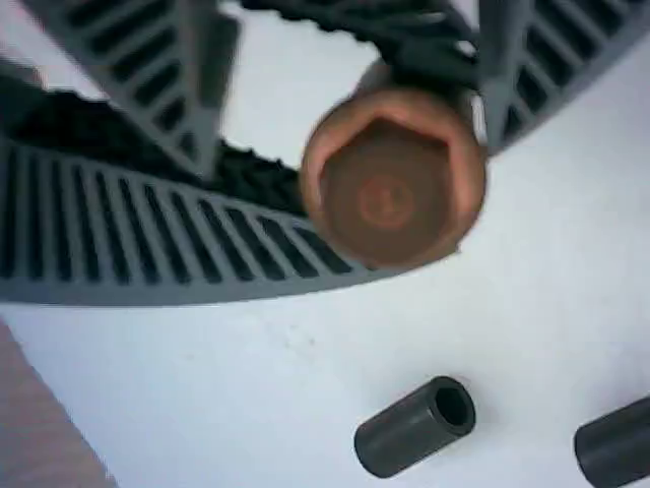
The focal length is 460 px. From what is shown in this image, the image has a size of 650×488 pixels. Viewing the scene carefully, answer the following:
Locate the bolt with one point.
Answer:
(395, 187)

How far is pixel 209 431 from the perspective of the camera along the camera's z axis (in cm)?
17.9

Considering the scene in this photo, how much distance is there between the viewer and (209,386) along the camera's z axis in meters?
0.187

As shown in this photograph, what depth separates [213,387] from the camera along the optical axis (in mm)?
187

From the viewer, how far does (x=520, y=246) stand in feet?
0.880

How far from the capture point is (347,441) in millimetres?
194

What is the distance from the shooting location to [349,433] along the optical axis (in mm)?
195

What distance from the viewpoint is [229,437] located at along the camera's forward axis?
7.08 inches
